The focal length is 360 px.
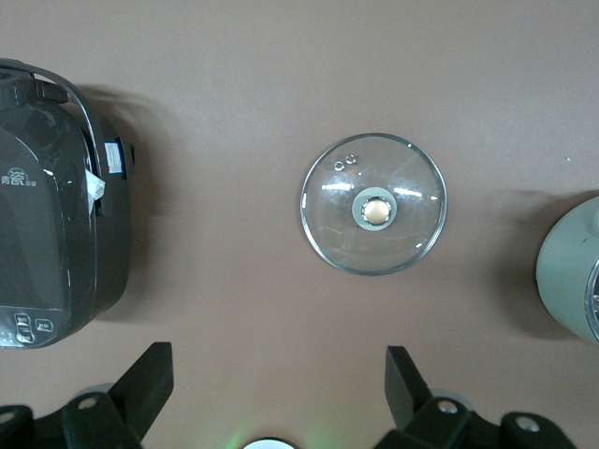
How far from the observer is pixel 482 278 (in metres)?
0.623

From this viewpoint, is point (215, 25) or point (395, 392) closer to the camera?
point (395, 392)

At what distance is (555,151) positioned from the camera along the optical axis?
1.889ft

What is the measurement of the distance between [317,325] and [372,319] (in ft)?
0.322

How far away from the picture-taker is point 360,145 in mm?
592

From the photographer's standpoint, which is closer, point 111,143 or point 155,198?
point 111,143

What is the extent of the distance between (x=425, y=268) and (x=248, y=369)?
0.375m

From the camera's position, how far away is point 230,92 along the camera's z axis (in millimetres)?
588

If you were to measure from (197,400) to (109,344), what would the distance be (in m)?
0.202

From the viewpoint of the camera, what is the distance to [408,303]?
64.0cm

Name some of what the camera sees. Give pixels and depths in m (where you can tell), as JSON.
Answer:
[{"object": "cooker", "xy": [47, 196], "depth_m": 0.434}, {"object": "glass lid", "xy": [374, 204]}]

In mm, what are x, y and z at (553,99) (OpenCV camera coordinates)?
(392, -202, 562)

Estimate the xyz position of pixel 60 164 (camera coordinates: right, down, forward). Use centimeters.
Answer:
(-30.2, -8.0, 44.9)

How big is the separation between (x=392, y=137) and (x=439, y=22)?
182mm

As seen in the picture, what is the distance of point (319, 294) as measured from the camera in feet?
2.120

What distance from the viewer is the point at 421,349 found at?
65.4 centimetres

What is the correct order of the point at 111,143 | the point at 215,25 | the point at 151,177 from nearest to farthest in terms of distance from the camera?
the point at 111,143
the point at 215,25
the point at 151,177

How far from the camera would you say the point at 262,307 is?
2.157ft
